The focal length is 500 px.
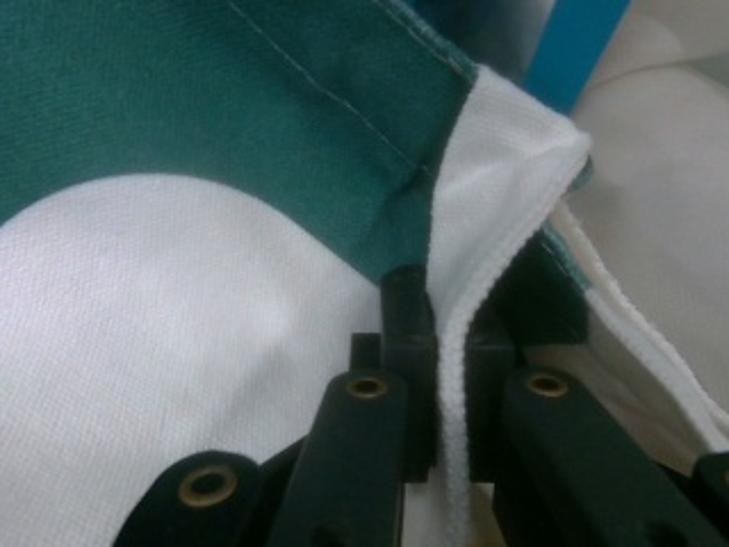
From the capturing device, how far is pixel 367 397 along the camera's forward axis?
0.069 metres

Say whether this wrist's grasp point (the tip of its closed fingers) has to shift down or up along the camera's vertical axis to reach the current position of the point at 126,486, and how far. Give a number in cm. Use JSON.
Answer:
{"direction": "down", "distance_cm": 4.3}

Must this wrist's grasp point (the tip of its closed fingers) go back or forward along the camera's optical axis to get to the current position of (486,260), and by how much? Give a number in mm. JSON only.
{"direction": "back", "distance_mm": 33}

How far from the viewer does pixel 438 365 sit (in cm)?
7.9

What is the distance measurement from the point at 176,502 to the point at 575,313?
6.8cm

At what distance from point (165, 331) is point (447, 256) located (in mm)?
79

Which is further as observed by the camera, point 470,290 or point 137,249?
point 137,249

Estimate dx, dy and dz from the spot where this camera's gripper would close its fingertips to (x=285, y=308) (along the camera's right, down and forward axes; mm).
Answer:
(-34, 3, 25)

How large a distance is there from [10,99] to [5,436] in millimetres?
83

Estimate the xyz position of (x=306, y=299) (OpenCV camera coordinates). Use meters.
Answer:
(-0.016, 0.007, 0.138)

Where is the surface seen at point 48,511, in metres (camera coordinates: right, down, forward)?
(-0.069, 0.052, 0.110)

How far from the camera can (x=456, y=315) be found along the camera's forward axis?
3.12 inches

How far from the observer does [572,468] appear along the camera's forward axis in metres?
0.055

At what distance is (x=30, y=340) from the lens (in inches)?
4.69

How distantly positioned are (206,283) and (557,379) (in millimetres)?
95

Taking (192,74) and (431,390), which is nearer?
(431,390)

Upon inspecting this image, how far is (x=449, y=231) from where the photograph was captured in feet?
0.297

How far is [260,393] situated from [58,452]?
0.047 m

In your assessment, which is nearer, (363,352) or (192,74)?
(363,352)

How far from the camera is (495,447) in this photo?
79 millimetres

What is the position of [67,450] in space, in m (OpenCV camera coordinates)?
(-0.068, 0.041, 0.115)

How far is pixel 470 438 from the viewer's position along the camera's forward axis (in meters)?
0.079

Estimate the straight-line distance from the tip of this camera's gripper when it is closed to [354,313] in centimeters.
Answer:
2.9

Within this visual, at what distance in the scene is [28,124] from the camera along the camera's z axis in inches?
5.21

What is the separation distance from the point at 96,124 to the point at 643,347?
0.136 meters
